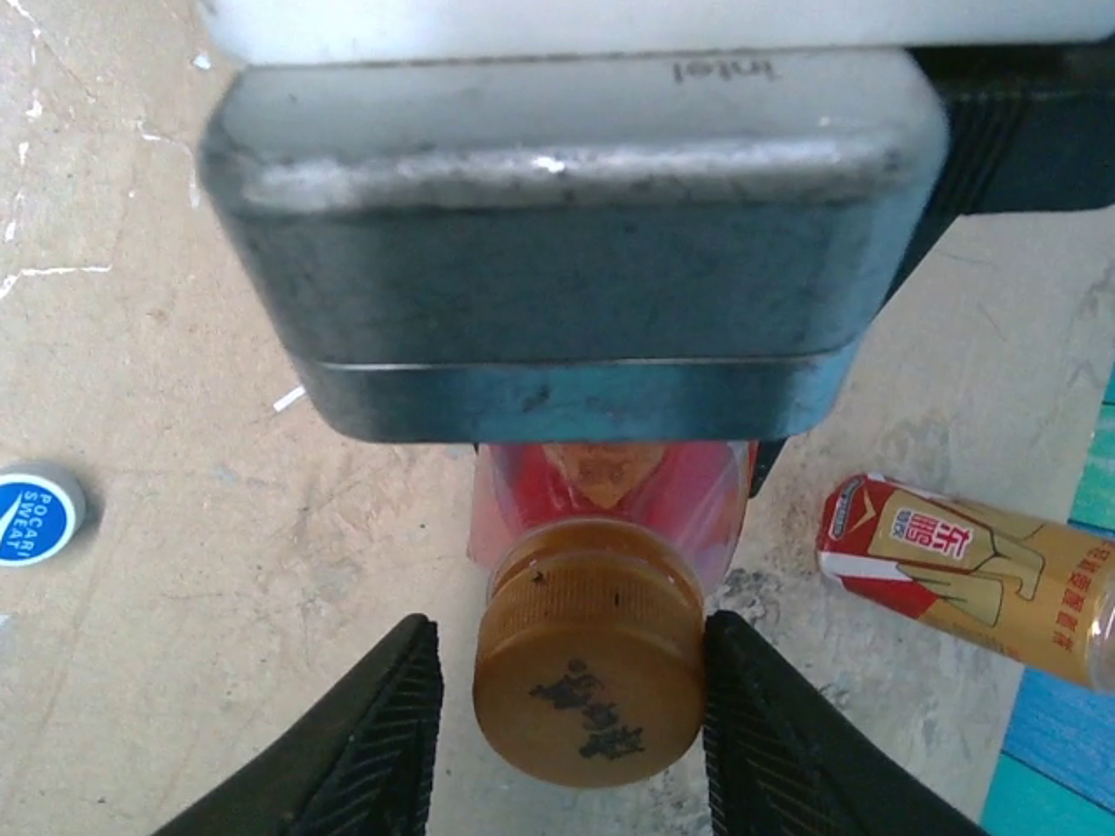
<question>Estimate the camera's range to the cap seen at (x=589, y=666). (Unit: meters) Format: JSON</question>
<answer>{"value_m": 0.083}</answer>
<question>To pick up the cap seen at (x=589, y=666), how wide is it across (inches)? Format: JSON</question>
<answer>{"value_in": 1.1}</answer>
